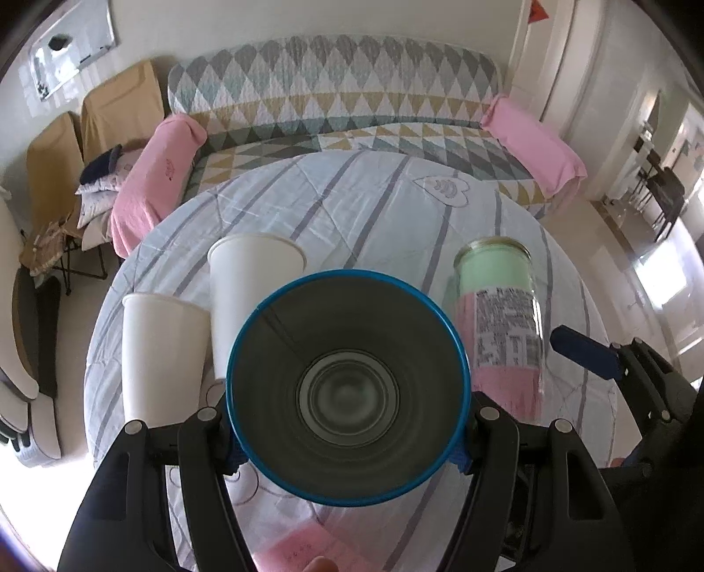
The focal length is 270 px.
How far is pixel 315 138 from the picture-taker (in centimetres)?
99.0

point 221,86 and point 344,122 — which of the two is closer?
point 221,86

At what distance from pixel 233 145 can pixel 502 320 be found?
1.193 metres

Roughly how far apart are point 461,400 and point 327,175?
28.0 cm

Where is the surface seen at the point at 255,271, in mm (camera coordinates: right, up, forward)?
(-54, 11, 154)

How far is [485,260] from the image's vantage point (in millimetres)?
171

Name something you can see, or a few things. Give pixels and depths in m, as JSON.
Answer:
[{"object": "patterned sofa", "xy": [343, 110], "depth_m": 0.971}, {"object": "jar", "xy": [501, 325], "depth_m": 0.139}, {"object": "striped cloth", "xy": [352, 198], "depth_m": 0.272}]

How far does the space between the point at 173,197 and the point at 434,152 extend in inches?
38.01

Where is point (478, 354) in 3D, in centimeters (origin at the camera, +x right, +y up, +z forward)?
(7.6, -3.7, 13.9)

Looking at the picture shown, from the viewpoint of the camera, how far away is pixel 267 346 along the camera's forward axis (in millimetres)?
92

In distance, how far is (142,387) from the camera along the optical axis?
4.78 inches

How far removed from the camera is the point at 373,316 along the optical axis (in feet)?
0.325

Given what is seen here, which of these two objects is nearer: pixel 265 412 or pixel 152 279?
pixel 265 412

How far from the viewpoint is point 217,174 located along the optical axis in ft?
2.773

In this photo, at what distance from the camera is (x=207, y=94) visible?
77.0cm

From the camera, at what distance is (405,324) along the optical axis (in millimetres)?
96

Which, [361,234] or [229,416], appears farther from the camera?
[361,234]

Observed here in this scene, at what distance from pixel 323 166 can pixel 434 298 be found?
204mm
